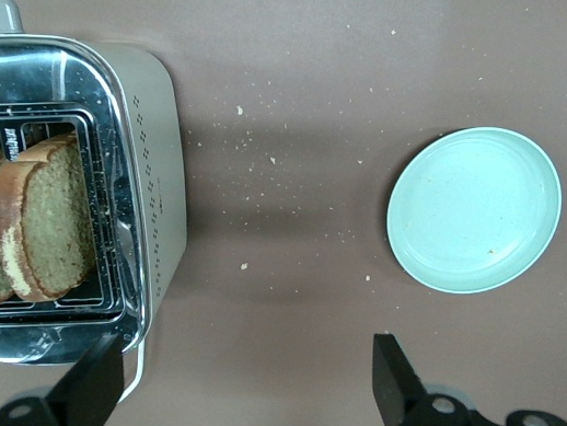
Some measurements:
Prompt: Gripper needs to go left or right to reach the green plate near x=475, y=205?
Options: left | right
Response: right

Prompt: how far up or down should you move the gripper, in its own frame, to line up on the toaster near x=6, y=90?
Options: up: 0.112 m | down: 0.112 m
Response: up: 0.112 m

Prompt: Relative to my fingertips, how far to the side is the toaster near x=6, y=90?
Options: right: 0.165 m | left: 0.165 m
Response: left: 0.165 m

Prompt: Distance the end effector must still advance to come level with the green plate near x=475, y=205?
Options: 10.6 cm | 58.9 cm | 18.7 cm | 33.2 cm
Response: 33.2 cm

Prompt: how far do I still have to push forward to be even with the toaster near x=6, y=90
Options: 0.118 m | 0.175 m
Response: 0.118 m

